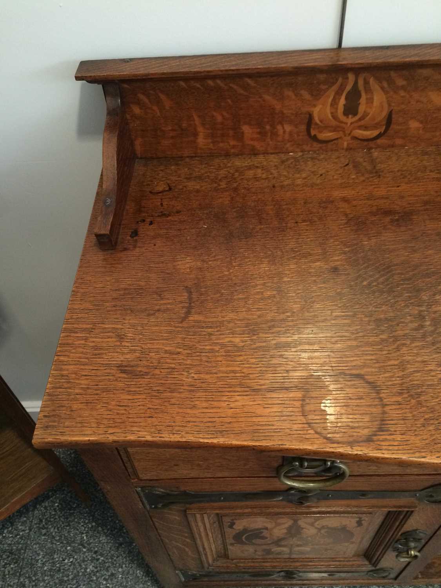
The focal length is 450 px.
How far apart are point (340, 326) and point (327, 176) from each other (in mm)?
262

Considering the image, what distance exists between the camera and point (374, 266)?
57cm

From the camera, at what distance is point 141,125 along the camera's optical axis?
2.24 ft

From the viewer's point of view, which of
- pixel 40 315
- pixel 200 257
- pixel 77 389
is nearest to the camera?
pixel 77 389

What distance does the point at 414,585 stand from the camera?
1.00 meters

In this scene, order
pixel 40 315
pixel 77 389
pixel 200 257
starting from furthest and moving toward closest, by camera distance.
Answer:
pixel 40 315 → pixel 200 257 → pixel 77 389

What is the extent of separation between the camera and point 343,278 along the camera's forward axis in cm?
56

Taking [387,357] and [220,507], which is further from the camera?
[220,507]

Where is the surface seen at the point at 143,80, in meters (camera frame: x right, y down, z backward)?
(-0.11, -0.30, -0.63)

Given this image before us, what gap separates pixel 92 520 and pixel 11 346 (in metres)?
0.51

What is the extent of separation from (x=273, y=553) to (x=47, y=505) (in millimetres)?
683

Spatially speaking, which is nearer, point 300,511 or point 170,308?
point 170,308

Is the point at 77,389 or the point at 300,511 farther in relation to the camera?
the point at 300,511

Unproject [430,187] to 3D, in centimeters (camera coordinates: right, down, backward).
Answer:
(30, -15, -64)

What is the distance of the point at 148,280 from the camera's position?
1.89ft

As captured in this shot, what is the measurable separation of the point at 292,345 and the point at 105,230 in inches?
11.1

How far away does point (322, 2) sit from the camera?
60 centimetres

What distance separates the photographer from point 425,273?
1.82 ft

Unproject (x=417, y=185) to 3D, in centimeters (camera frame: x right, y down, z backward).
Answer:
(28, -16, -64)

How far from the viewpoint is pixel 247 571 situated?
91cm

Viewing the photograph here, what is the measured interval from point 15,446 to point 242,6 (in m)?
1.03

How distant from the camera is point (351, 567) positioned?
901 mm

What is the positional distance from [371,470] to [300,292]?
0.78 ft
